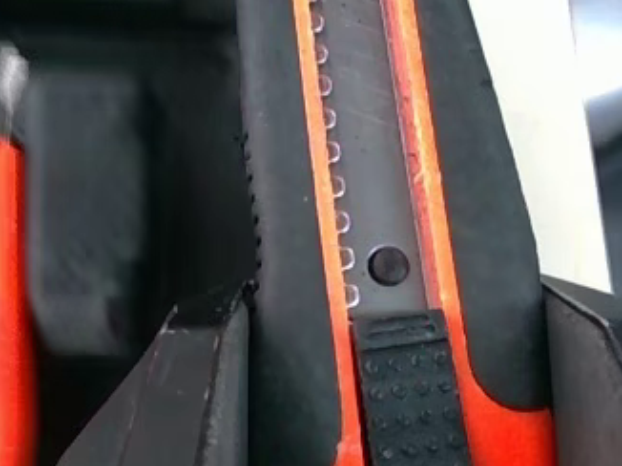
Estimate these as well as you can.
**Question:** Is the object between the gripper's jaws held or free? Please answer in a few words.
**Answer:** Held between the jaws.

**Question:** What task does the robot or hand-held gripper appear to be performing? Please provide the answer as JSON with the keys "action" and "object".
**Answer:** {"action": "grasping", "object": "utility knife"}

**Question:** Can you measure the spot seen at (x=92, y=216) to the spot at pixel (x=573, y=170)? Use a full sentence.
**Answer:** distance from the spot seen at (x=92, y=216) to the spot at pixel (x=573, y=170) is roughly 10.2cm

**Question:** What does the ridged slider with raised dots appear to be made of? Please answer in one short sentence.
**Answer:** It appears to be made of black plastic or rubber.

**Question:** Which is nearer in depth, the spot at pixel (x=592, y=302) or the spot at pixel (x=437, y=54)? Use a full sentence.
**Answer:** When the spot at pixel (x=592, y=302) and the spot at pixel (x=437, y=54) are compared by distance to the camera, the closer is the spot at pixel (x=592, y=302).

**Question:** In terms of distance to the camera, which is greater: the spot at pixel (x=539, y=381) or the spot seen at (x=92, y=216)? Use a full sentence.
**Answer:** When the spot at pixel (x=539, y=381) and the spot seen at (x=92, y=216) are compared by camera distance, the farther is the spot seen at (x=92, y=216).

